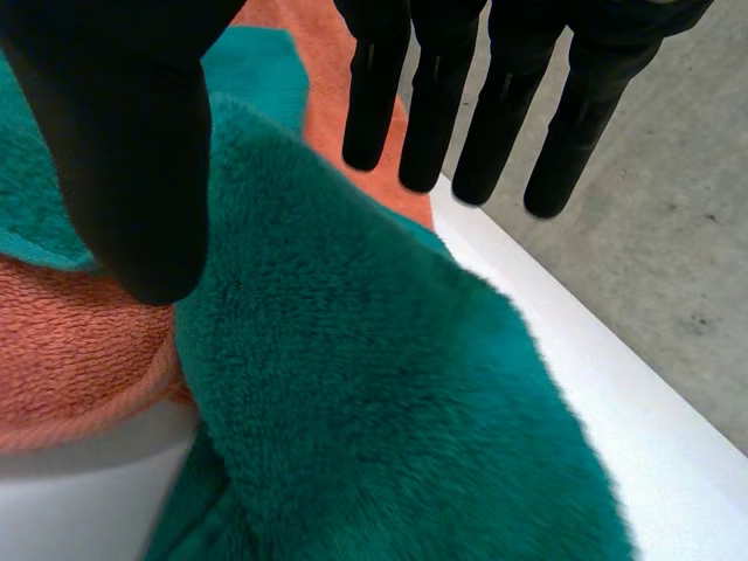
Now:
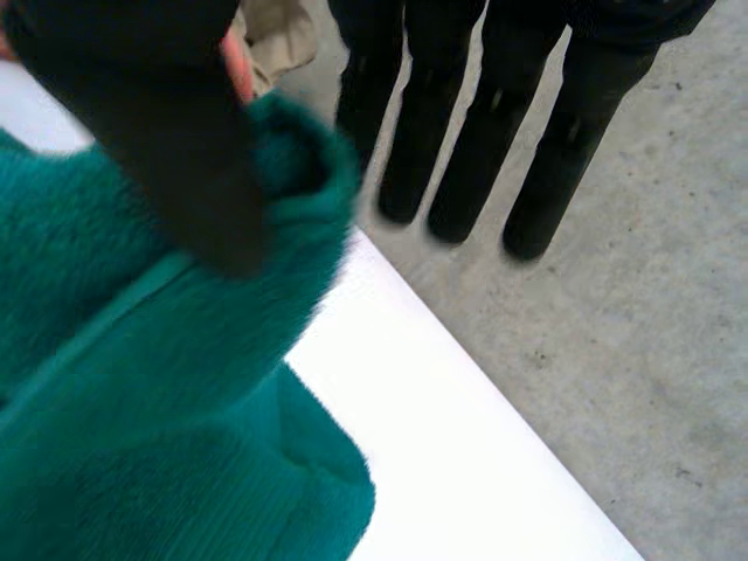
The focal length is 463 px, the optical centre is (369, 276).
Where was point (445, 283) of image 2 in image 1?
[569, 244]
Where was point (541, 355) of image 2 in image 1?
[701, 320]
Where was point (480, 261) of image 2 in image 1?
[611, 215]
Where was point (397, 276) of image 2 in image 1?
[510, 240]
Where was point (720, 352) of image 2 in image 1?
out of view
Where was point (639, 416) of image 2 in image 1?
out of view
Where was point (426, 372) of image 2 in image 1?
[572, 345]
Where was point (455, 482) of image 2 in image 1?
[647, 477]
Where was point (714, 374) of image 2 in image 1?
out of view
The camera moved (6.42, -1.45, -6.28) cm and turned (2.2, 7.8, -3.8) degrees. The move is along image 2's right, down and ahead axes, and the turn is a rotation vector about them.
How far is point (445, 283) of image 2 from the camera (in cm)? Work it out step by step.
In image 1: (569, 244)
Lens distortion: small
Corrected for the turn = (569, 244) rotated by (-2.2, -7.8, 3.8) degrees = (499, 274)
Parallax in x = 499 - 445 = 54 px
Pixels from centre = 499 - 369 = 130 px
Depth = (focal length × move right - pixels from centre × move ahead) / parallax = (463 × 6.42 - 130 × (-6.28)) / 54 = (2972.46 - (-816.4)) / 54 = 3788.86 / 54 = 70.2 cm
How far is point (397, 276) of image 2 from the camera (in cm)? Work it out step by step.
In image 1: (510, 240)
Lens distortion: small
Corrected for the turn = (510, 240) rotated by (-2.2, -7.8, 3.8) degrees = (445, 266)
Parallax in x = 445 - 397 = 48 px
Pixels from centre = 445 - 369 = 76 px
Depth = (focal length × move right - pixels from centre × move ahead) / parallax = (463 × 6.42 - 76 × (-6.28)) / 48 = (2972.46 - (-477.28)) / 48 = 3449.74 / 48 = 71.9 cm
